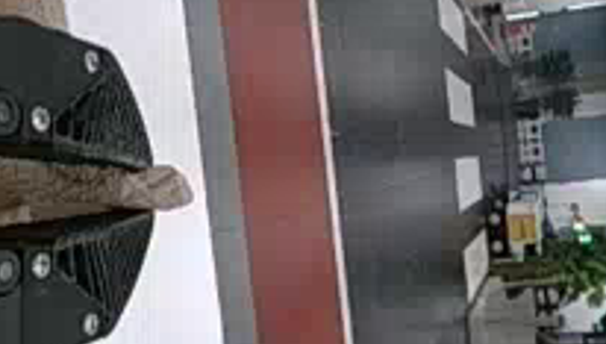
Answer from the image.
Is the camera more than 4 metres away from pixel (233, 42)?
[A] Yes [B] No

B

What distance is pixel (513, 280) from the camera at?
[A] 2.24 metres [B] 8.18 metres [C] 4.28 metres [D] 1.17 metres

B

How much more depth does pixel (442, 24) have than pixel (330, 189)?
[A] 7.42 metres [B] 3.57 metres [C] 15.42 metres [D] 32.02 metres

B

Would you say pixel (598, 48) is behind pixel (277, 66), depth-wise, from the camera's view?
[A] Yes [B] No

A

